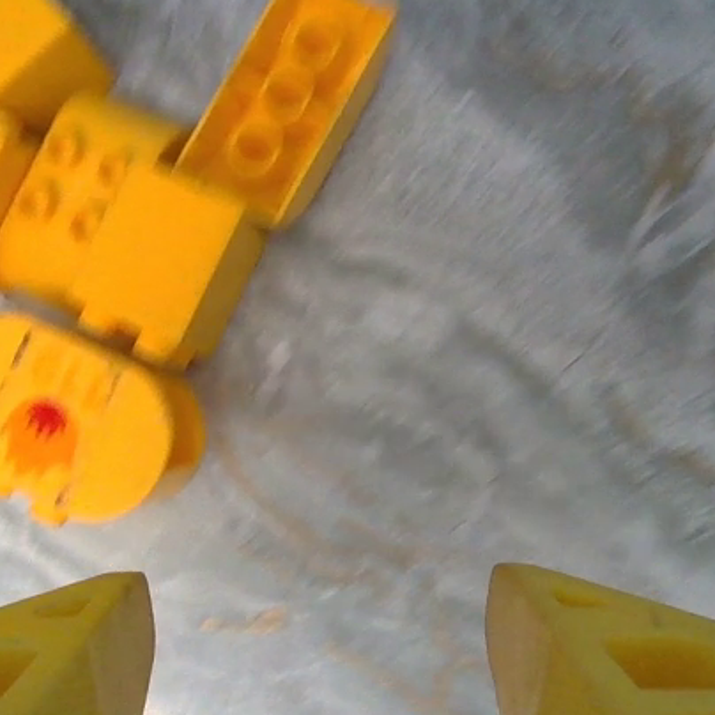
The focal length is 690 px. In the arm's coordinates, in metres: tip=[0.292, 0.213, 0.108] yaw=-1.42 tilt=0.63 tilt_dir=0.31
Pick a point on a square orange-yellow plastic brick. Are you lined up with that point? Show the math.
Square orange-yellow plastic brick: pixel (282, 117)
Where the gripper would land if lowered vertically: (359, 534)
Error right in the picture ≈ -0.015 m
Error up in the picture ≈ 0.106 m
Picture right, in the arm's axes = (cos(yaw), sin(yaw)) = (cos(-1.42), sin(-1.42)) = (0.150, -0.989)
Picture up, in the arm's axes = (-sin(yaw), cos(yaw)) = (0.989, 0.150)
Move = error right × picture right + error up × picture up = -0.015 × (0.150, -0.989) + 0.106 × (0.989, 0.150) = (0.103, 0.031) m
Target = tip + move = (0.292, 0.213) + (0.103, 0.031) = (0.395, 0.244) m
Length of the move = √(0.103² + 0.031²) = 0.108 m
Lined up (within 0.02 m)? 0.108 ≥ 0.02, so no
